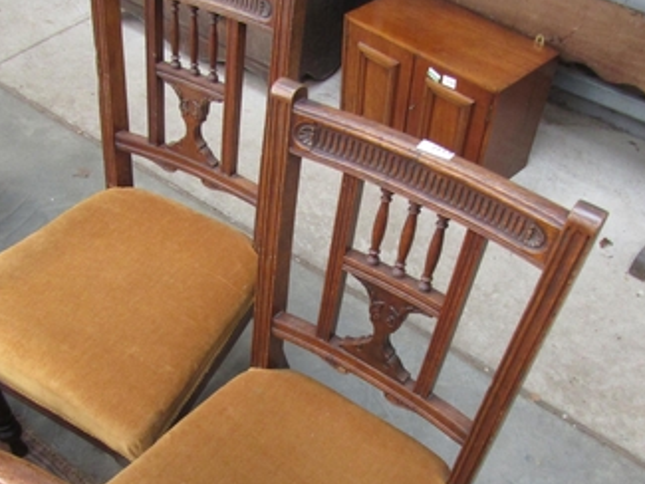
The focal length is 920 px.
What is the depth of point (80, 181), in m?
2.302
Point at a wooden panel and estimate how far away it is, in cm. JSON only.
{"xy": [588, 30], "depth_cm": 216.6}
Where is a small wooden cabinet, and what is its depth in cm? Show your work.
Location: (447, 76)
Edges: (344, 30), (538, 120)
Size in pixels = sqrt((538 - 344)^2 + (120 - 30)^2) = 214 px
Physical size ≈ 50.2 cm
Distance = focal length * physical size / size in pixels = 920 * 50.2 / 214 = 215.8 cm
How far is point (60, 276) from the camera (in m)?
1.441
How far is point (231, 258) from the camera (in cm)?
149.8
